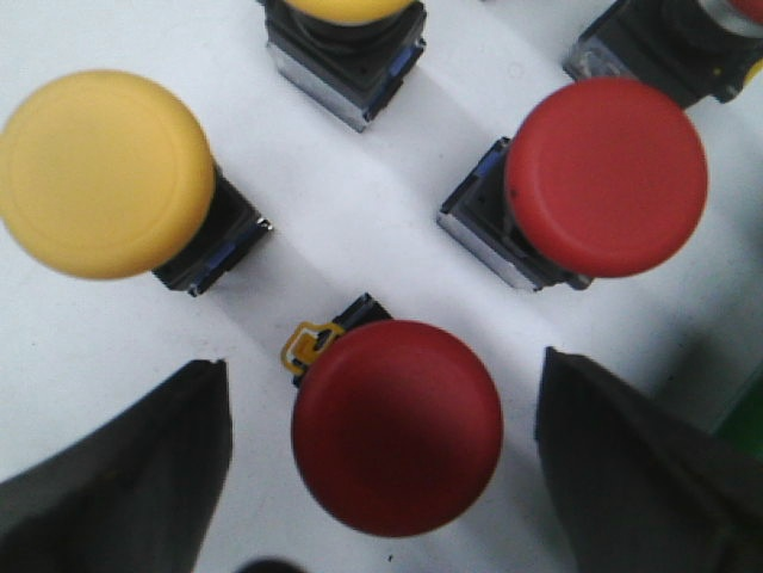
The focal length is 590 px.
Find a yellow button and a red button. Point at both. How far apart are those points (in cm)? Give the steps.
Yellow button: pixel (107, 166), depth ≈ 10.5 cm
Red button: pixel (398, 424), depth ≈ 10.5 cm
Difference across the image ≈ 6.9 cm
Depth difference = 10.5 − 10.5 = 0.0 cm
Straight-line distance = √(difference across the image² + depth difference²) = √(6.9² + 0.0²) = 6.9 cm
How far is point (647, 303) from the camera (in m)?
0.189
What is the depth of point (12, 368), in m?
0.175
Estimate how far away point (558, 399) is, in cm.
10.3
